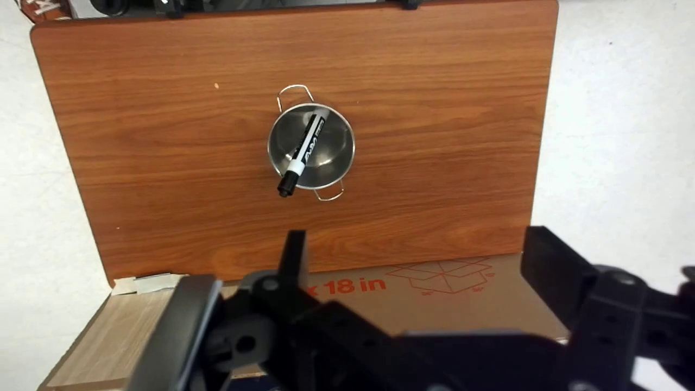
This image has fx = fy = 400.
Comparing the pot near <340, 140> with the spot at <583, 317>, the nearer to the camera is the spot at <583, 317>.
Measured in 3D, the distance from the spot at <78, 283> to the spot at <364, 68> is 136.0 centimetres.
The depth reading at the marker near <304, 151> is 41.0 centimetres.
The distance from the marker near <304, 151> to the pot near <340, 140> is 6.6 centimetres.
